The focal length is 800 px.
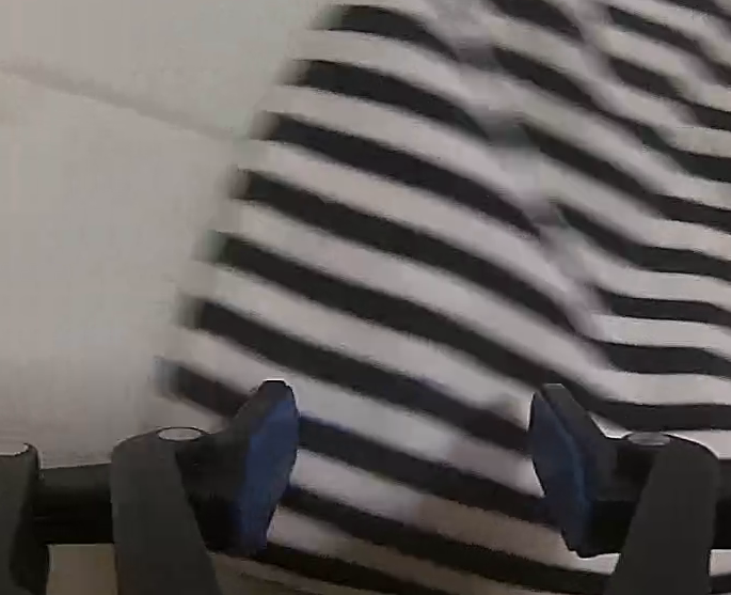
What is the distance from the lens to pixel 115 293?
0.619 feet

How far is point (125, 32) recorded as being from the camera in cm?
19.8

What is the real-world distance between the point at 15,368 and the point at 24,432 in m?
0.01

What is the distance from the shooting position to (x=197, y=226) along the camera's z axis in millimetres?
197

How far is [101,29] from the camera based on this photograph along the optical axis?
0.20m

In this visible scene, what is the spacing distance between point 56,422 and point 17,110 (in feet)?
0.26

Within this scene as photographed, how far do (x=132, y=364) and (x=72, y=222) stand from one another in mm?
38

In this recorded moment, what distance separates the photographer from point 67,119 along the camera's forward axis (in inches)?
7.50

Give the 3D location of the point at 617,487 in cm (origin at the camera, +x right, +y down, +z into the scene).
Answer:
(3.2, 2.5, 9.8)

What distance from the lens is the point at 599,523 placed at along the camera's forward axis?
9.9 centimetres

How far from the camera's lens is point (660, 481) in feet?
0.30

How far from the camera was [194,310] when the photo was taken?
7.49 inches

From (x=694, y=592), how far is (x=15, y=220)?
0.17 m

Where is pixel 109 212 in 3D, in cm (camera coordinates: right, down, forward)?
(-6.5, -2.0, 19.1)
